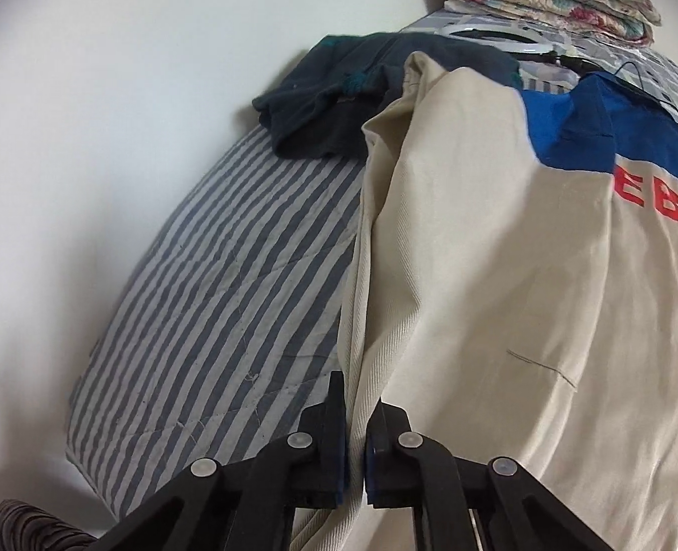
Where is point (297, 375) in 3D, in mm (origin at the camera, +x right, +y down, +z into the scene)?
(-30, 71, 209)

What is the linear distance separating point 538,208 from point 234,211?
285 millimetres

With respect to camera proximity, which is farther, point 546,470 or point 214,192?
point 214,192

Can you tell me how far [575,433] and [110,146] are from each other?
21.11 inches

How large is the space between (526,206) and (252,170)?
0.939 feet

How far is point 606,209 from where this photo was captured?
0.15 metres

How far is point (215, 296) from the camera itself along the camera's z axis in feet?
0.88

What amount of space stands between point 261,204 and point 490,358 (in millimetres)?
253

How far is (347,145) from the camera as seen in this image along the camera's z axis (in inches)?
11.17

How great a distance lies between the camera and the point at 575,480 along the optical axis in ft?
0.33

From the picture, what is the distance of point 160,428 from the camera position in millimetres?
224

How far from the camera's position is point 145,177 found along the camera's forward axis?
1.151ft

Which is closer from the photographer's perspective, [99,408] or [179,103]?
[99,408]

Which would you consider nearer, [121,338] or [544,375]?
[544,375]

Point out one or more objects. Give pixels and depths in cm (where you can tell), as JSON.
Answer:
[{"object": "bed", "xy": [225, 277], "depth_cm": 27.5}, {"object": "navy garment", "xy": [335, 96], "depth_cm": 26.8}, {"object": "blue yoke", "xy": [591, 121]}]

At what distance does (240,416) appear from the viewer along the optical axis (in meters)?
0.21

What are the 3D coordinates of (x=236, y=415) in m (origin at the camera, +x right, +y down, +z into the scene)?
(-0.080, 0.106, 0.209)

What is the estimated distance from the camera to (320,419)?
3.34 inches
